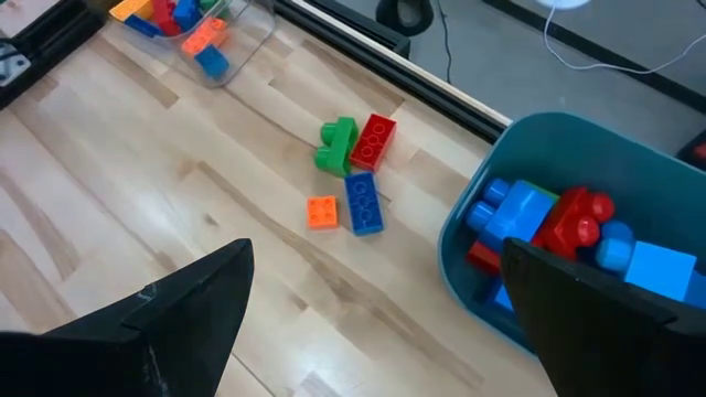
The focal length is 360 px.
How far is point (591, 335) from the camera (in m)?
0.073
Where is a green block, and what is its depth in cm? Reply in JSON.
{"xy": [339, 132], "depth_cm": 40.8}
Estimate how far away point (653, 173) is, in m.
0.289
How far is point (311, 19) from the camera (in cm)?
49.7
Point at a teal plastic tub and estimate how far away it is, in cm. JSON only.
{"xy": [557, 152], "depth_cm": 33.0}
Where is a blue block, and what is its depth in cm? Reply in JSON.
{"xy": [361, 192], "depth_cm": 39.2}
